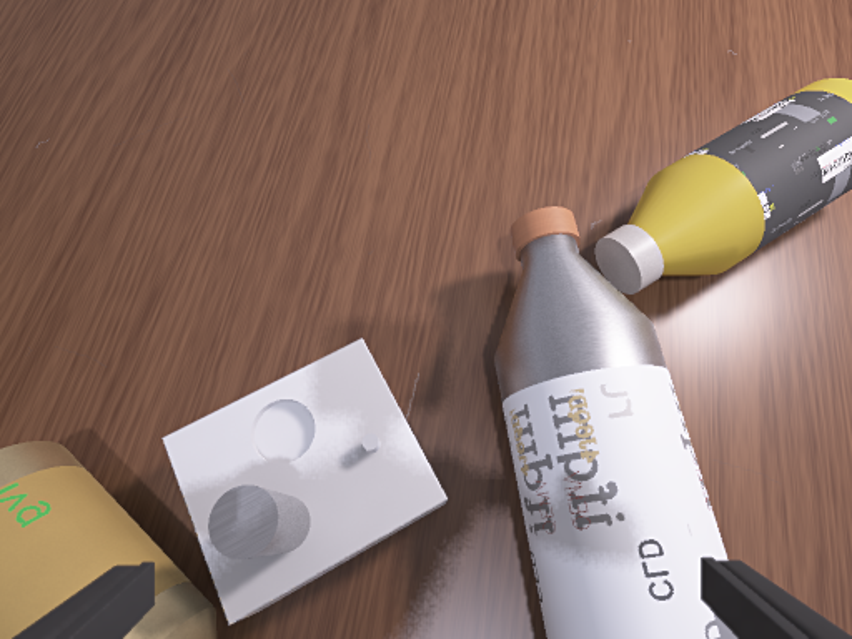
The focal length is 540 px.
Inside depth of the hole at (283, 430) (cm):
0.5
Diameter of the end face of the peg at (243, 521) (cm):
2.1
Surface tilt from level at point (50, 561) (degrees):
33
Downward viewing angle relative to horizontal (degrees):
68
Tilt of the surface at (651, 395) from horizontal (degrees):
25
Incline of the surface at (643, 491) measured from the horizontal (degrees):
1
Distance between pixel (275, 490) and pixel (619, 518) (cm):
12.5
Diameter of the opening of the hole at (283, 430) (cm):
2.6
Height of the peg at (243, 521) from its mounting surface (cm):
4.7
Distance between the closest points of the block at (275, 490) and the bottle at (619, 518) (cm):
2.8
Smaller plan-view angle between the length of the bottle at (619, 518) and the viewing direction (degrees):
7
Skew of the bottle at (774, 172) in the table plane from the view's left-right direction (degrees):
32
